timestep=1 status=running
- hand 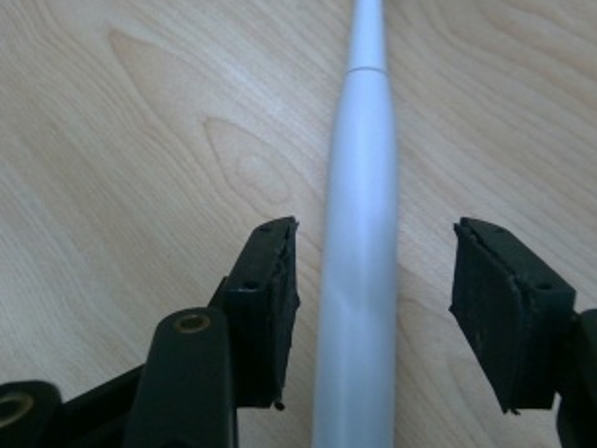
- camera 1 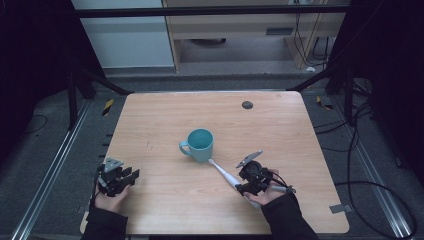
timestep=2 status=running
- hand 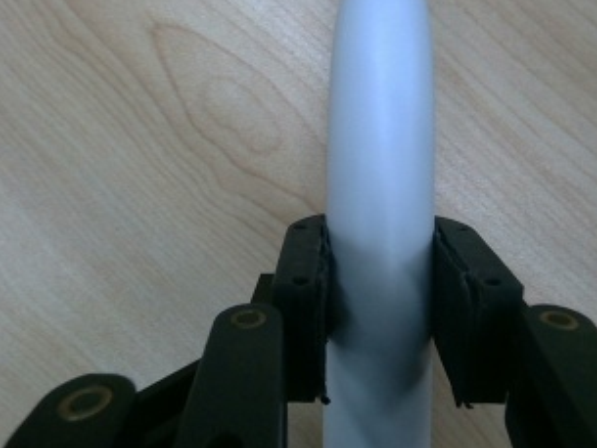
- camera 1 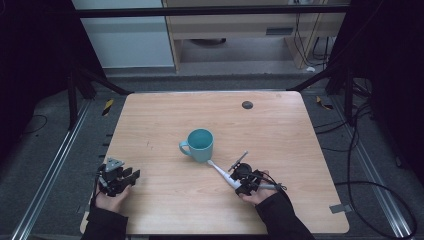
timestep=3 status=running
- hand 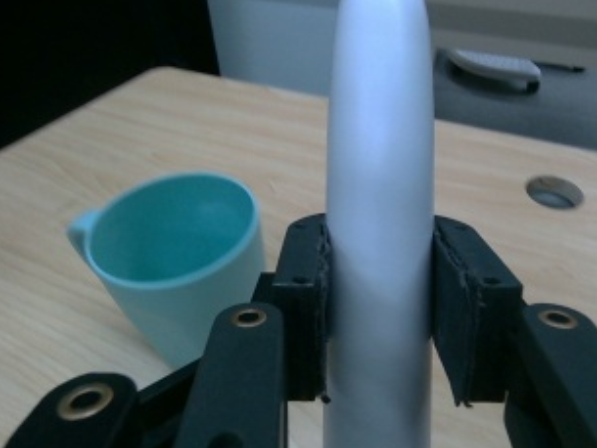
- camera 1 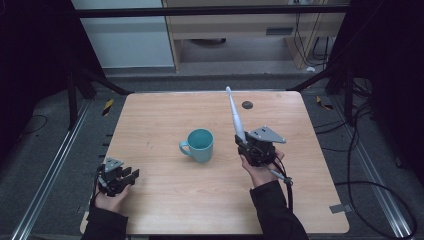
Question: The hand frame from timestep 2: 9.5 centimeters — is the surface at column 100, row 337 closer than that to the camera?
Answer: No.

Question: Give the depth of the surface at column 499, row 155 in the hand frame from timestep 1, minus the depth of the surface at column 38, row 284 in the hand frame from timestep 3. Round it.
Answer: -19 centimeters.

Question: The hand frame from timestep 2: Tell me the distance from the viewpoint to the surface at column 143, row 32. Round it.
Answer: 11 centimeters.

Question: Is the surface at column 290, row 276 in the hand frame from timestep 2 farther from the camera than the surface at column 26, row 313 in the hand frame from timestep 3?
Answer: No.

